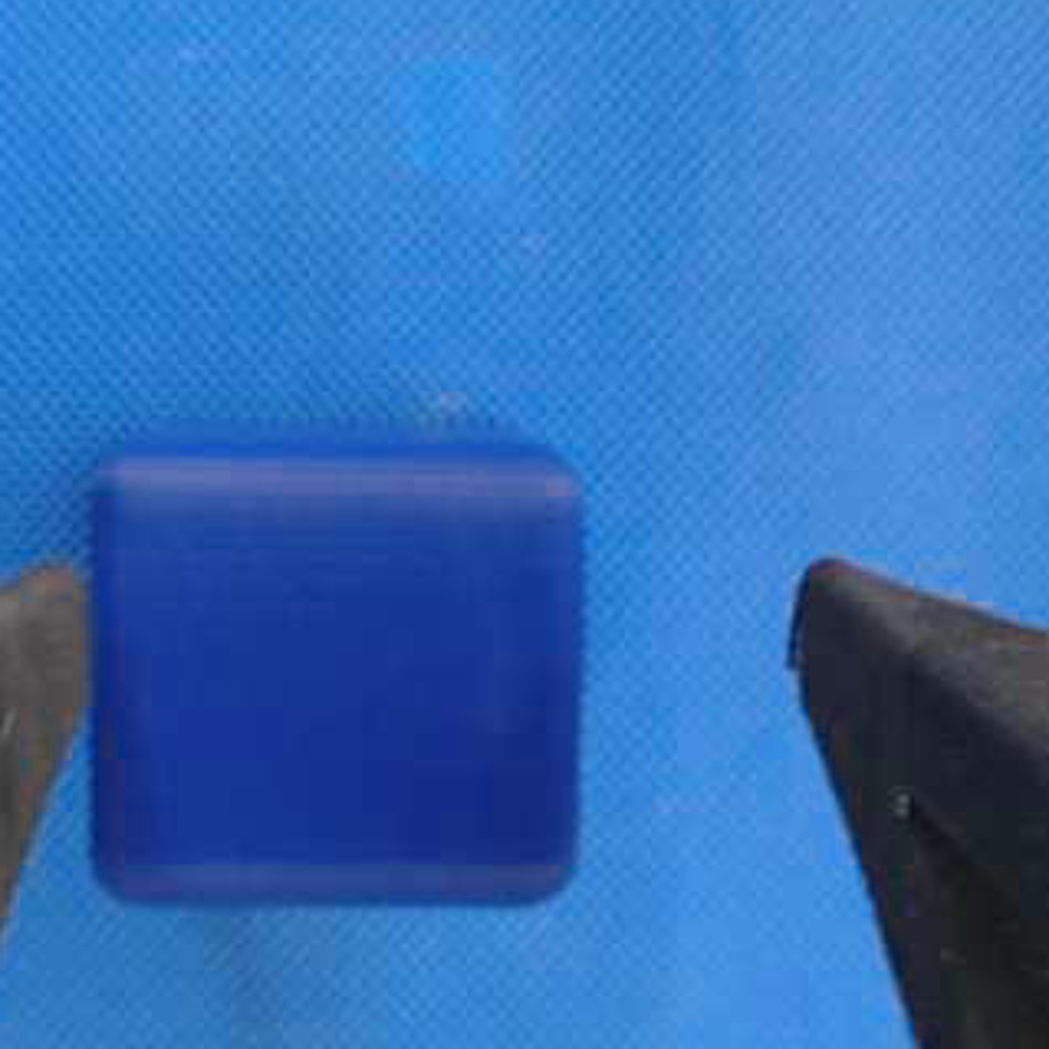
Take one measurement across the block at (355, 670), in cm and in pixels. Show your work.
True span: about 3.9 cm
Edge pixels: (93, 670), (583, 670)
Span in pixels = 583 - 93 = 490 px
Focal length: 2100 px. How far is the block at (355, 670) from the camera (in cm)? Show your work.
Depth = focal length * true span / span in pixels = 2100 * 3.9 / 490 = 16.7 cm
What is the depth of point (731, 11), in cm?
20.0
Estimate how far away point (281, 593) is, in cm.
16.4
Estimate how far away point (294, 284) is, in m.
0.20
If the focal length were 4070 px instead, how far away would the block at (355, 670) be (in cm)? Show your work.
Depth = focal length * true span / span in pixels = 4070 * 3.9 / 490 = 32.4 cm
